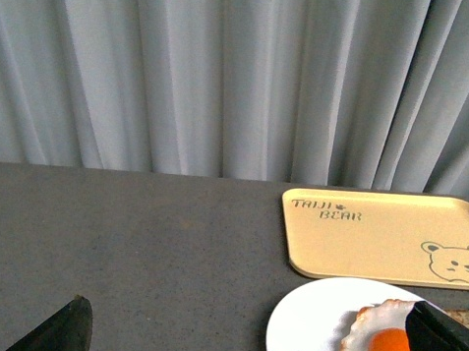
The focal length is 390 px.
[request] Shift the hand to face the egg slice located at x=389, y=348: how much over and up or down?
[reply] Right: 15.0 centimeters, down: 19.6 centimeters.
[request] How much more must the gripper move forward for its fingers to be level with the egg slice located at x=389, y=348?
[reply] 16.9 centimeters.
